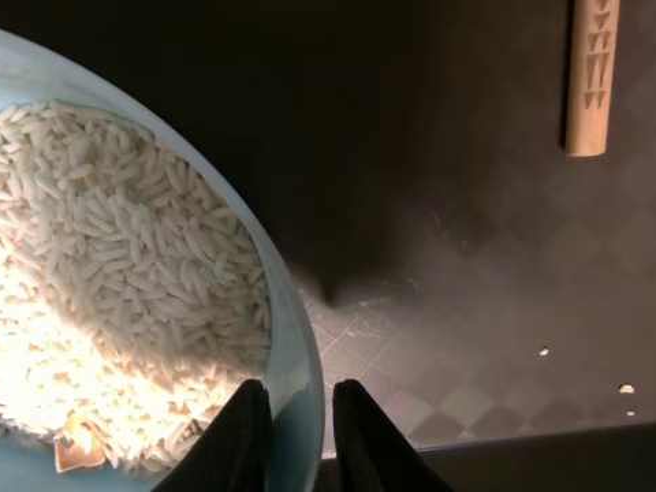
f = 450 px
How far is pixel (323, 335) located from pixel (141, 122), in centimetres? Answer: I get 6.8 cm.
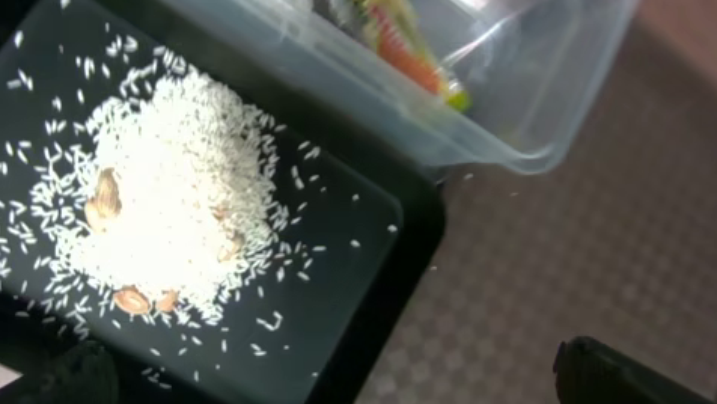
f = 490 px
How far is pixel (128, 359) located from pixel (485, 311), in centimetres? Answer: I get 22.6 cm.
